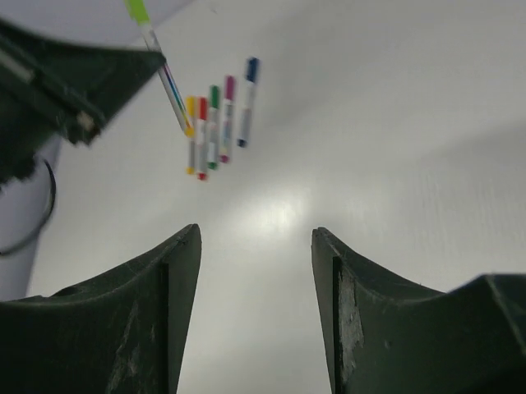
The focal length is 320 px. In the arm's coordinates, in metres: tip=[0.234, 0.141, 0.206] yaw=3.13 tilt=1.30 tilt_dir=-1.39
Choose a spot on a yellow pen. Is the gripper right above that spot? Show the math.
Yellow pen: at (191, 100)
Spot straight below the gripper: (383, 273)
Error right in the picture ≈ -0.274 m
Error up in the picture ≈ 0.293 m
Picture right, in the arm's axes = (cos(yaw), sin(yaw)) = (cos(3.13), sin(3.13)) = (-1.000, 0.012)
Picture up, in the arm's axes = (-sin(yaw), cos(yaw)) = (-0.012, -1.000)
Move = error right * picture right + error up * picture up = -0.274 * (-1.000, 0.012) + 0.293 * (-0.012, -1.000) = (0.270, -0.296) m
Goal = tip + move = (0.234, 0.141) + (0.270, -0.296) = (0.504, -0.155) m
Length of the move = sqrt(0.270^2 + (-0.296)^2) = 0.401 m
Lined up (within 0.02 m)? 0.401 >= 0.02, so no
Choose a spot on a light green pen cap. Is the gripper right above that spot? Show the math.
Light green pen cap: at (214, 89)
Spot straight below the gripper: (383, 273)
Error right in the picture ≈ -0.223 m
Error up in the picture ≈ 0.294 m
Picture right, in the arm's axes = (cos(yaw), sin(yaw)) = (cos(3.13), sin(3.13)) = (-1.000, 0.012)
Picture up, in the arm's axes = (-sin(yaw), cos(yaw)) = (-0.012, -1.000)
Move = error right * picture right + error up * picture up = -0.223 * (-1.000, 0.012) + 0.294 * (-0.012, -1.000) = (0.219, -0.297) m
Goal = tip + move = (0.234, 0.141) + (0.219, -0.297) = (0.453, -0.156) m
Length of the move = sqrt(0.219^2 + (-0.297)^2) = 0.369 m
Lined up (within 0.02 m)? 0.369 >= 0.02, so no
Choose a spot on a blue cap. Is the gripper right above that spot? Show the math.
Blue cap: at (252, 63)
Spot straight below the gripper: (383, 273)
Error right in the picture ≈ -0.151 m
Error up in the picture ≈ 0.310 m
Picture right, in the arm's axes = (cos(yaw), sin(yaw)) = (cos(3.13), sin(3.13)) = (-1.000, 0.012)
Picture up, in the arm's axes = (-sin(yaw), cos(yaw)) = (-0.012, -1.000)
Move = error right * picture right + error up * picture up = -0.151 * (-1.000, 0.012) + 0.310 * (-0.012, -1.000) = (0.147, -0.312) m
Goal = tip + move = (0.234, 0.141) + (0.147, -0.312) = (0.381, -0.171) m
Length of the move = sqrt(0.147^2 + (-0.312)^2) = 0.345 m
Lined up (within 0.02 m)? 0.345 >= 0.02, so no
